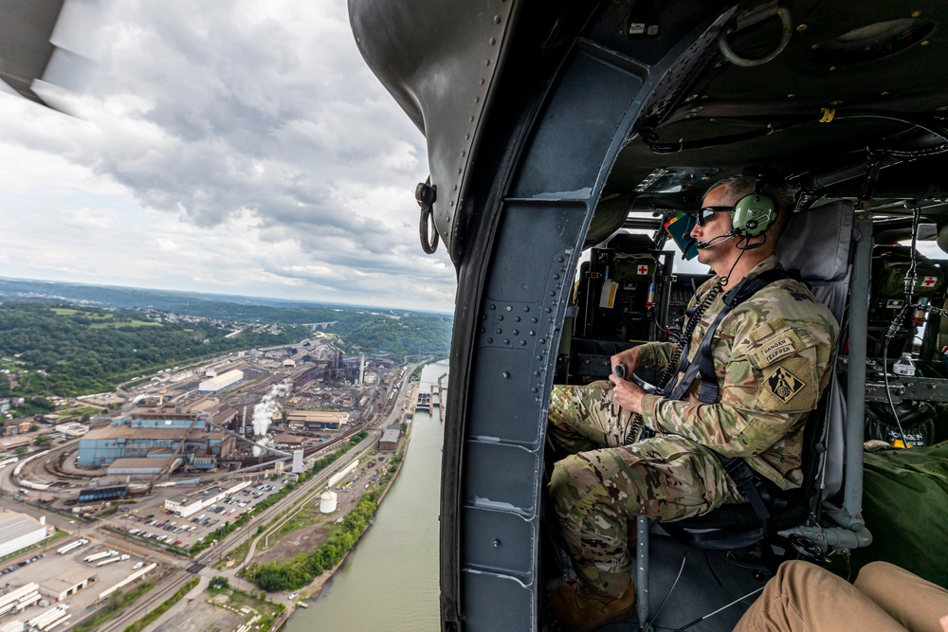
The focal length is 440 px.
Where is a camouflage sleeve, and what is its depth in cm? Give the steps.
Position in the image: (754, 388)
Endpoints: (682, 436), (837, 332)
Span in the image = √((837 - 682)² + (436 - 332)²) = 187 px
Actual span ≈ 44.0 cm
Depth = focal length × actual span / span in the image = 440 × 44.0 / 187 = 103.5 cm
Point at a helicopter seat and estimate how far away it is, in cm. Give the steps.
Position in the image: (821, 432)
Endpoints: (642, 620), (849, 205)
Span in the image = √((849 - 642)² + (620 - 205)²) = 464 px
Actual span ≈ 122.8 cm
Depth = focal length × actual span / span in the image = 440 × 122.8 / 464 = 116.4 cm
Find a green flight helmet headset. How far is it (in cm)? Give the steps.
Position in the image: (754, 212)
Endpoints: (741, 236), (761, 174)
Span in the image = √((761 - 741)² + (236 - 174)²) = 65 px
Actual span ≈ 17.8 cm
Depth = focal length × actual span / span in the image = 440 × 17.8 / 65 = 120.5 cm
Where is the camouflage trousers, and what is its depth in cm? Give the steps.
Position in the image: (621, 481)
Endpoints: (574, 387), (630, 580)
Span in the image = √((630 - 574)² + (580 - 387)²) = 201 px
Actual span ≈ 50.8 cm
Depth = focal length × actual span / span in the image = 440 × 50.8 / 201 = 111.2 cm
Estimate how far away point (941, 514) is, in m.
1.17
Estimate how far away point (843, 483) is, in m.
1.17
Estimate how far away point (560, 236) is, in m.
0.90
